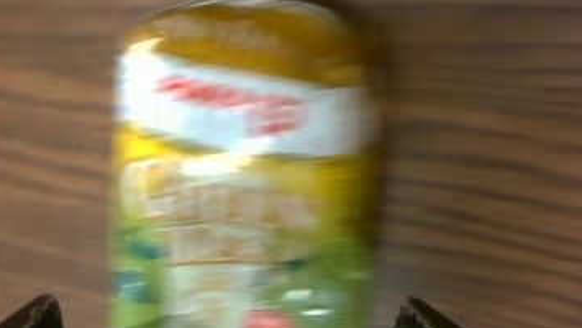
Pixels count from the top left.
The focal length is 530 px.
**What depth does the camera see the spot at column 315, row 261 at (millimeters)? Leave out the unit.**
128

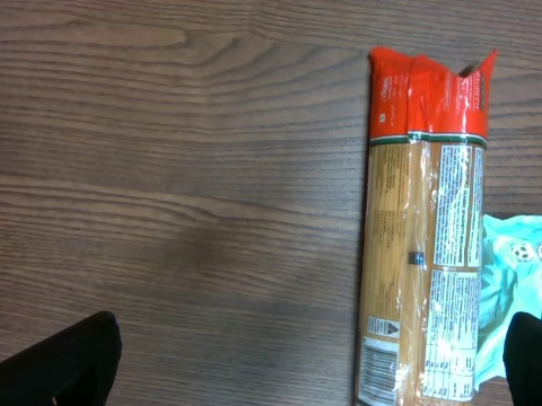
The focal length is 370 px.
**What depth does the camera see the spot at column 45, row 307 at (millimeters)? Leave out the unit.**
288

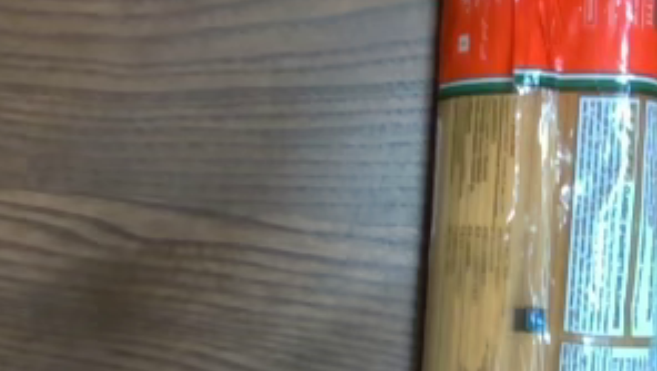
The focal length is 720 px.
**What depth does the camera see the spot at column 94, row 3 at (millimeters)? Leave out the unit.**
273

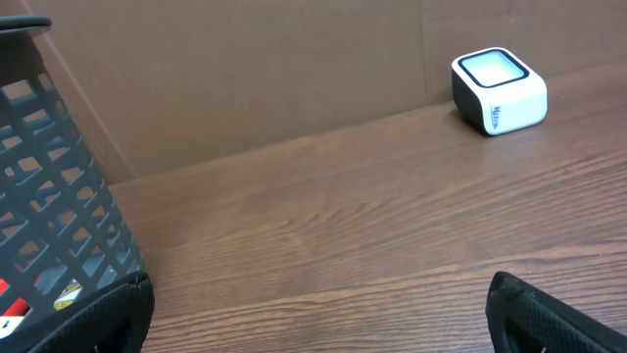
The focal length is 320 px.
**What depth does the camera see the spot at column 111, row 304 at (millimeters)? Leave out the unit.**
75

